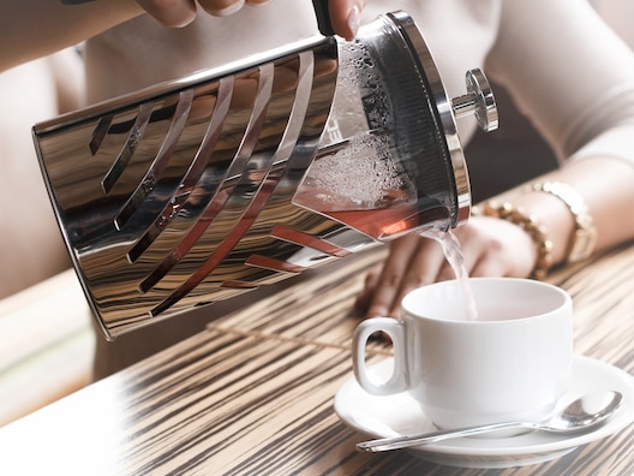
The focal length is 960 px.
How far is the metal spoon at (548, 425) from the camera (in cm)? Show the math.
Opposite edges: (358, 450), (622, 398)
Real size across the line of sight ≈ 16.3 cm
Size in the image = sqrt((622 - 358)^2 + (450 - 398)^2) = 269 px
Depth = focal length * real size / size in the image = 960 * 16.3 / 269 = 58.2 cm
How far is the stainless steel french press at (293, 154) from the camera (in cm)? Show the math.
Opposite edges: (63, 233), (493, 96)
Real size across the line of sight ≈ 25.0 cm
Size in the image = sqrt((493 - 63)^2 + (233 - 96)^2) = 451 px
Depth = focal length * real size / size in the image = 960 * 25.0 / 451 = 53.2 cm
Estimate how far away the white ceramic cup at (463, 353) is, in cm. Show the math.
Opposite edges: (352, 366), (573, 345)
Real size across the line of sight ≈ 13.4 cm
Size in the image = sqrt((573 - 352)^2 + (366 - 345)^2) = 222 px
Depth = focal length * real size / size in the image = 960 * 13.4 / 222 = 57.9 cm
